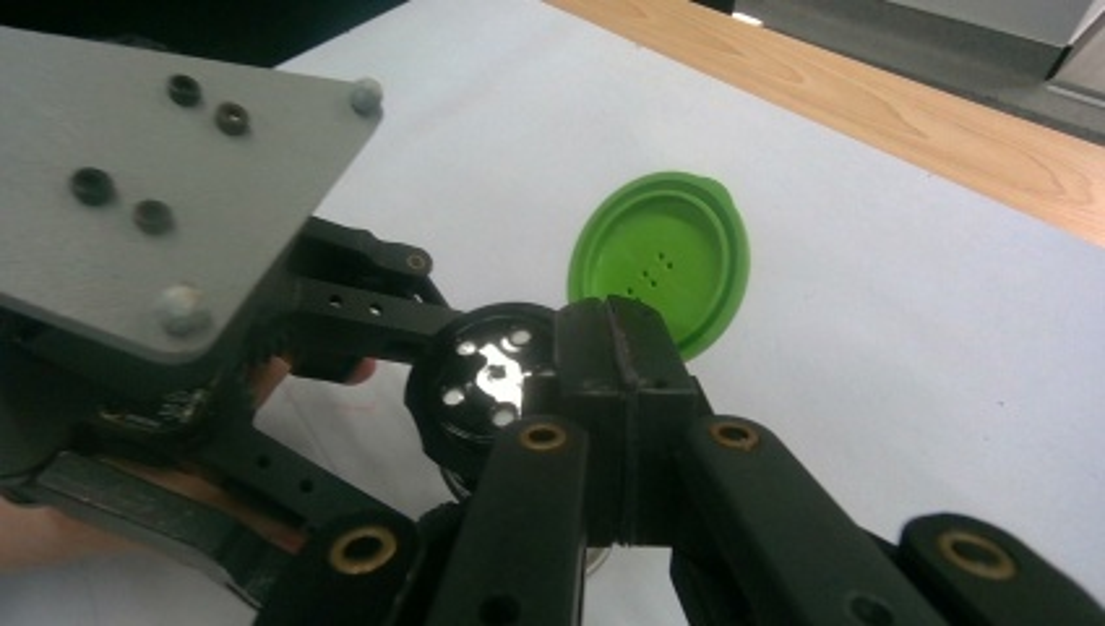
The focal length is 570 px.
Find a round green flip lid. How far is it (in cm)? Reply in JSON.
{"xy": [660, 246], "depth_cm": 12.3}
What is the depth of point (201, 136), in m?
0.07
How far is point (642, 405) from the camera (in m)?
0.09
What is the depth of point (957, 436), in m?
0.20
